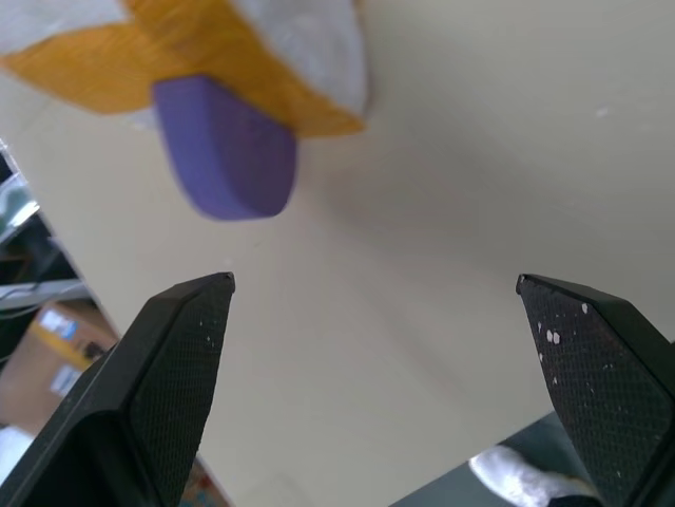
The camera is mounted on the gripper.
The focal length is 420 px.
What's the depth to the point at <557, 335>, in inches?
3.4
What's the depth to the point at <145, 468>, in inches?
2.4
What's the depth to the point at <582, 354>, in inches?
3.0
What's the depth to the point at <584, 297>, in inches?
3.1
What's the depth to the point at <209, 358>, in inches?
3.4
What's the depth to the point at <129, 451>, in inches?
2.3
